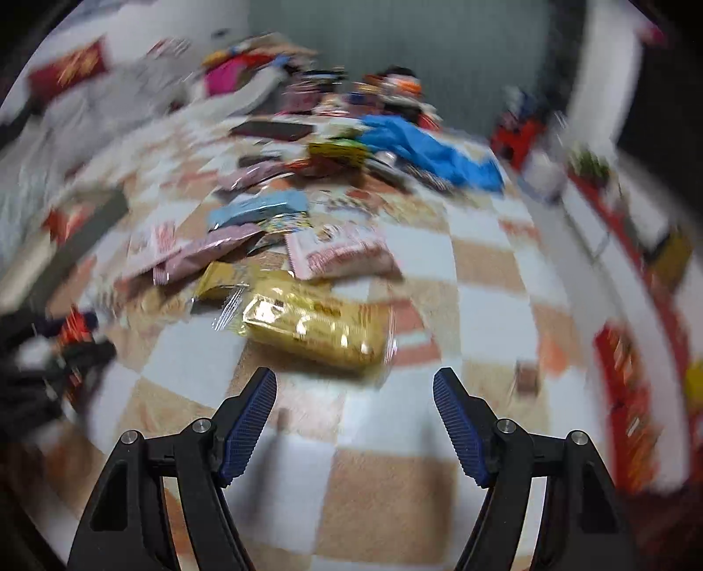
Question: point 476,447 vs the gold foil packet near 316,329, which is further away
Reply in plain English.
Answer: The gold foil packet near 316,329 is farther.

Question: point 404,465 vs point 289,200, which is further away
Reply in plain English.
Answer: Point 289,200 is farther.

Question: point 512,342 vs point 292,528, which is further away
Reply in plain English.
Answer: Point 512,342 is farther.

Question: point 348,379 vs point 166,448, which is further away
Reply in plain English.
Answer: Point 348,379 is farther.

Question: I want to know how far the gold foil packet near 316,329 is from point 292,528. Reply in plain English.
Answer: They're about 104 mm apart.

